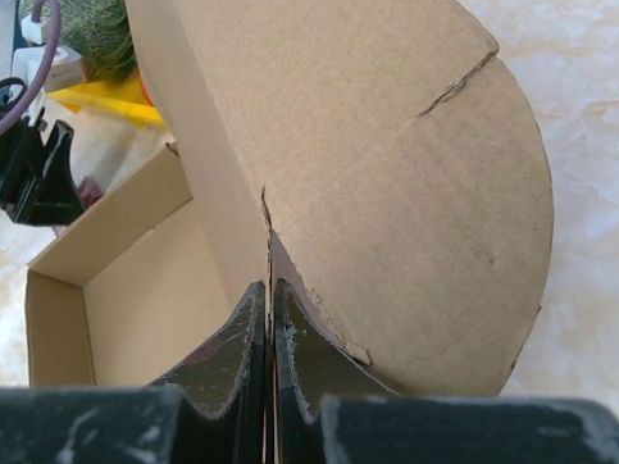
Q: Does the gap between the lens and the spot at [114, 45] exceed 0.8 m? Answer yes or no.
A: No
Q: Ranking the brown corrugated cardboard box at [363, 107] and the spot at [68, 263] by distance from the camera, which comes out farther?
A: The spot at [68, 263]
